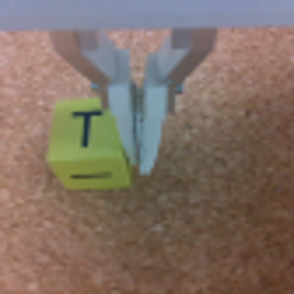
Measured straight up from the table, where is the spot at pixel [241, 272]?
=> About 0.000m.
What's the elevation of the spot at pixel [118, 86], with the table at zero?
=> About 0.023m.
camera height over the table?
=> About 0.176m.
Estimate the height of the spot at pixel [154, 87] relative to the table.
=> About 0.021m.
